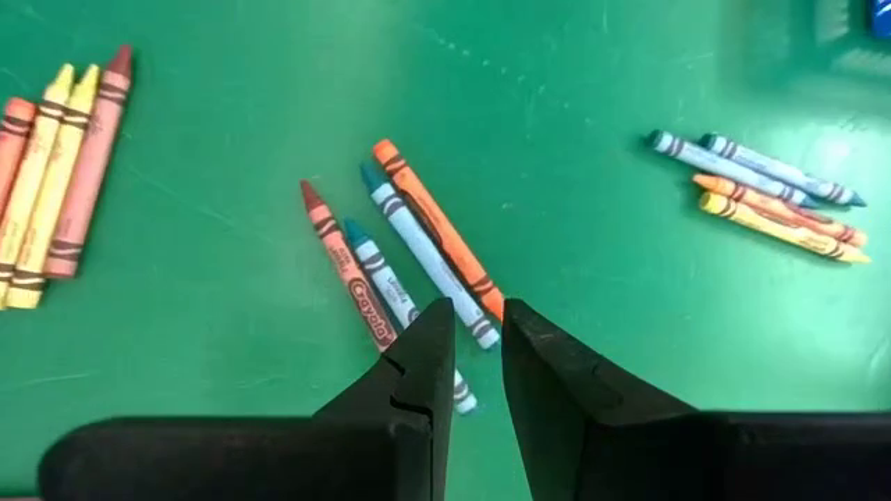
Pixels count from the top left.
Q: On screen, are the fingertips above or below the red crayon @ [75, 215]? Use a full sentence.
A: In the 2D image, the fingertips are below the red crayon @ [75, 215].
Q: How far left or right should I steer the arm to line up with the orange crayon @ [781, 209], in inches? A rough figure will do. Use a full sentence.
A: The left-right offset of the orange crayon @ [781, 209] with respect to the end effector is 6 in right.
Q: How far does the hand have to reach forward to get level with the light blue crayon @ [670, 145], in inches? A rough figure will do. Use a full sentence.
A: To be level with the light blue crayon @ [670, 145], the gripper must still advance 4 in.
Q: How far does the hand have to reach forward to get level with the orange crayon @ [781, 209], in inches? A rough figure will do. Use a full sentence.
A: To be level with the orange crayon @ [781, 209], the gripper must still advance 4 in.
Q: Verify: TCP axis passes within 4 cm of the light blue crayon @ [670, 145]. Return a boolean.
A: False
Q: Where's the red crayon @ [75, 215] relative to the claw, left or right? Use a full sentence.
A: In this image, the red crayon @ [75, 215] sits on the gripper's left.
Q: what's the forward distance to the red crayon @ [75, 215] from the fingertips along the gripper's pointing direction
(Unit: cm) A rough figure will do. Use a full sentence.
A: Counting only the direction the gripper points, the red crayon @ [75, 215] is ahead of the jaw tips by 6 cm.
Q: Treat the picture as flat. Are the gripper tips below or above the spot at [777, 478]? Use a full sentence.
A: In the picture, the gripper tips are above the spot at [777, 478].
